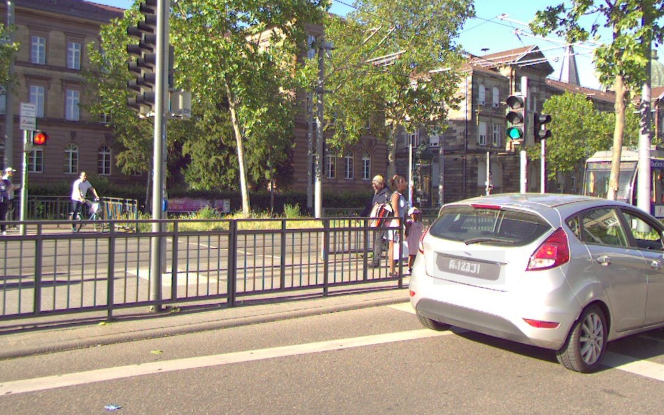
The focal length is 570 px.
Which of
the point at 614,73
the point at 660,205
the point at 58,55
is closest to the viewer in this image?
the point at 614,73

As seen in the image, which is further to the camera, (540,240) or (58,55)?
(58,55)

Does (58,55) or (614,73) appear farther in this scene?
(58,55)

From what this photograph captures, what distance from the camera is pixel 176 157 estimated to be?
50.3m

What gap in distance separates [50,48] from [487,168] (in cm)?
4866

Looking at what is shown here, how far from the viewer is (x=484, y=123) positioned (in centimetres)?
6835

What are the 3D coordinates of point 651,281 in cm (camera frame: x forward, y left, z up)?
(595, -307, -68)

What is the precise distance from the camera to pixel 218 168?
43798 millimetres

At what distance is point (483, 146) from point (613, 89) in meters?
54.6

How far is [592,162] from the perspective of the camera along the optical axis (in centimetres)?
2415

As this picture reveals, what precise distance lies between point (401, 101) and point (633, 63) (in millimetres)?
27484

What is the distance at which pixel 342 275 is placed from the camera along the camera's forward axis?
30.2 ft

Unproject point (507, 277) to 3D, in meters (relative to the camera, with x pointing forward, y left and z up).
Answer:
(4.70, -1.36, -0.52)

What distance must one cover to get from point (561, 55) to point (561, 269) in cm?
1604

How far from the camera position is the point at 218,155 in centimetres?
4227

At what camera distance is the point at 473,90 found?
66895mm

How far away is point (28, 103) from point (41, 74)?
4.27m

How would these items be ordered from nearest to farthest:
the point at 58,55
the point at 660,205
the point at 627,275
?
the point at 627,275, the point at 660,205, the point at 58,55

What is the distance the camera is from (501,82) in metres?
70.4

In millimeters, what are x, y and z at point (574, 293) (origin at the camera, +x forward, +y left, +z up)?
(4890, -1940, -658)

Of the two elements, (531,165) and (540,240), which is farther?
(531,165)

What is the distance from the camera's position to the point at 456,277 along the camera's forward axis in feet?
16.3

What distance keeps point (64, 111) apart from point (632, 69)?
4991 centimetres
